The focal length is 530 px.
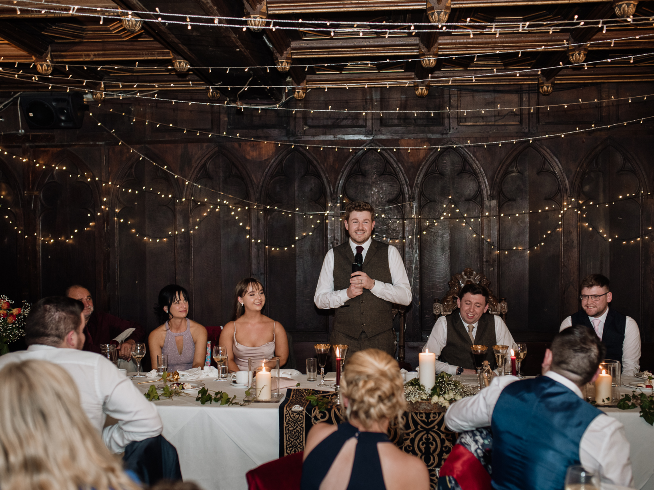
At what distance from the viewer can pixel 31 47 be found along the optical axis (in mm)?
4495

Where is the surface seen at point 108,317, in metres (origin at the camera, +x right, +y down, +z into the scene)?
(-1.93, 0.65, 4.74)

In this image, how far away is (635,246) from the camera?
548cm

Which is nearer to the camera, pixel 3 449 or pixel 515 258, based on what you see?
pixel 3 449

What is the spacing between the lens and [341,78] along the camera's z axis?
5289 millimetres

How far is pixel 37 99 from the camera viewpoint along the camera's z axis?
18.5 ft

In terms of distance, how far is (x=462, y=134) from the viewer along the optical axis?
5.59 m

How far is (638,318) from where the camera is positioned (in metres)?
5.49

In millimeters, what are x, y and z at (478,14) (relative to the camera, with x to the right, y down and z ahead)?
(1203, -1830, 4242)

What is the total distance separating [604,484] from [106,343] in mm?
3982

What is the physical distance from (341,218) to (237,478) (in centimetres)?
336

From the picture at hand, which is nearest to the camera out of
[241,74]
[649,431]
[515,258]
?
[649,431]

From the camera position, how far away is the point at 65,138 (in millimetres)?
5921

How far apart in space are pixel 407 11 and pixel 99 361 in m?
3.34

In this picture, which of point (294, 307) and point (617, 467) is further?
point (294, 307)

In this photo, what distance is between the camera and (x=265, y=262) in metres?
5.77

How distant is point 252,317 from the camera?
12.8 feet

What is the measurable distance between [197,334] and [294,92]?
9.02 ft

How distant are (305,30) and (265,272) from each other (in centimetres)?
258

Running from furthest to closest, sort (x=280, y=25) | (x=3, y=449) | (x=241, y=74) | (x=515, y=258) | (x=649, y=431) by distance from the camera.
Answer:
1. (x=515, y=258)
2. (x=241, y=74)
3. (x=280, y=25)
4. (x=649, y=431)
5. (x=3, y=449)

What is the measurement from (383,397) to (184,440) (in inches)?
59.8

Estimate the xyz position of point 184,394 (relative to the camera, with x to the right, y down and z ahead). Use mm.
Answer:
(-790, 829, 2954)

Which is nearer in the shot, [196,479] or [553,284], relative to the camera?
[196,479]
